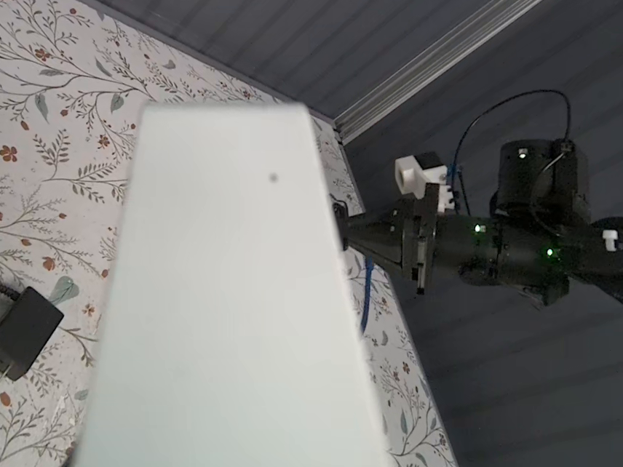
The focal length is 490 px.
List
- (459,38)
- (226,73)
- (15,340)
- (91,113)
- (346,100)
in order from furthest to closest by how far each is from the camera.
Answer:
1. (346,100)
2. (459,38)
3. (226,73)
4. (91,113)
5. (15,340)

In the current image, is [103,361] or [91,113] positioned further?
[91,113]

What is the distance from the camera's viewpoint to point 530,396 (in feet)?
2.55

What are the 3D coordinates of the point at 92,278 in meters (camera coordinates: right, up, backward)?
(-0.193, -0.038, -0.404)

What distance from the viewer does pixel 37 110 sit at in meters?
0.42

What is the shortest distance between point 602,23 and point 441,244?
1.605 ft

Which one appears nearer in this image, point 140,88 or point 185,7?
point 140,88

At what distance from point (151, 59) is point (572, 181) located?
47.9 cm

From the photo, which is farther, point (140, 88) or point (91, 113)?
point (140, 88)

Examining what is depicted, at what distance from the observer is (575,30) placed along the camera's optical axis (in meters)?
0.80

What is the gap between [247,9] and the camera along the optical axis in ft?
2.28

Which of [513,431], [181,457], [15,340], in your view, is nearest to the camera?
[181,457]

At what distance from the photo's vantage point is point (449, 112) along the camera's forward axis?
2.965 ft

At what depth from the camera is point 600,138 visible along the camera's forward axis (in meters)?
0.77

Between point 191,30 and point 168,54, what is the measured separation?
0.08m

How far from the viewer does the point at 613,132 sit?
758mm

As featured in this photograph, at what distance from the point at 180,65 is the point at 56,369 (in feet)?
1.42

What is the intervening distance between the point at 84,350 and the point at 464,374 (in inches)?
24.53

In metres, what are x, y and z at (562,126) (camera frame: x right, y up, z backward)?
(0.355, 0.151, -0.796)

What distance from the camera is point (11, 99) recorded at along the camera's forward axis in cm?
40.7

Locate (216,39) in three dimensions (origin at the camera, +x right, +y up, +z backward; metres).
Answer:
(-0.150, 0.282, -0.728)

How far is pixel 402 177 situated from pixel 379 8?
341 millimetres

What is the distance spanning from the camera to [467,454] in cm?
81.7
